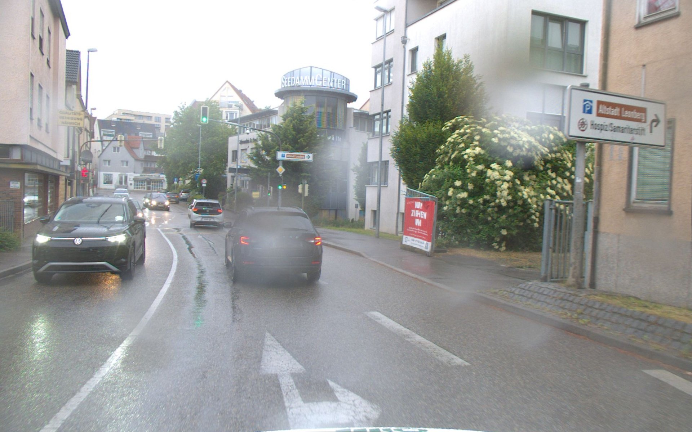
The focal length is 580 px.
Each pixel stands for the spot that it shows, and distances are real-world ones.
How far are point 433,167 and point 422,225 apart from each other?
5.07m

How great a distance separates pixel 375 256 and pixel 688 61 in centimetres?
1047

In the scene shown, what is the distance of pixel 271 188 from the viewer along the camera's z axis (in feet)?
174

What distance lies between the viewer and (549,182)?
2084 centimetres

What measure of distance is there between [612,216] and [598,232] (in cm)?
39

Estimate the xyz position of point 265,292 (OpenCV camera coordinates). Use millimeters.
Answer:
(-1560, 1378, 10536)

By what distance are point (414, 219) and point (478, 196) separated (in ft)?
9.96

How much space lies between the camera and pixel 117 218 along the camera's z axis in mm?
12006

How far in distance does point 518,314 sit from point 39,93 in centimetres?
1999

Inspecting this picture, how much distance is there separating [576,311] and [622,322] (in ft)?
2.84

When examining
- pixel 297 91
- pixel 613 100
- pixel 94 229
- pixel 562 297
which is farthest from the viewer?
pixel 297 91

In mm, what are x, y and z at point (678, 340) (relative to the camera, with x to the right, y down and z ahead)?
(3508, 1309, 6252)

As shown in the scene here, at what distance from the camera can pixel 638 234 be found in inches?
412

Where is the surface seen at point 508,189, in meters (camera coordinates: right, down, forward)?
(5.17, -0.71, 19.16)

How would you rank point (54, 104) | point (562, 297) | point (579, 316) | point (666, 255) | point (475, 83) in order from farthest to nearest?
point (54, 104)
point (475, 83)
point (666, 255)
point (562, 297)
point (579, 316)

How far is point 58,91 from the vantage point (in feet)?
88.5

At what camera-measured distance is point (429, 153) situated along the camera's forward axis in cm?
2323

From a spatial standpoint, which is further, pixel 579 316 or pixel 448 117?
pixel 448 117

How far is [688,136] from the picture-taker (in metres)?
9.53

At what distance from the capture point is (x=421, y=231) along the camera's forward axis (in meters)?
18.8

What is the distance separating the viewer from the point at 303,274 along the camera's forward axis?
1073cm

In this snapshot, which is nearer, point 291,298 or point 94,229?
point 291,298

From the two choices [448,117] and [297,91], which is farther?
[297,91]
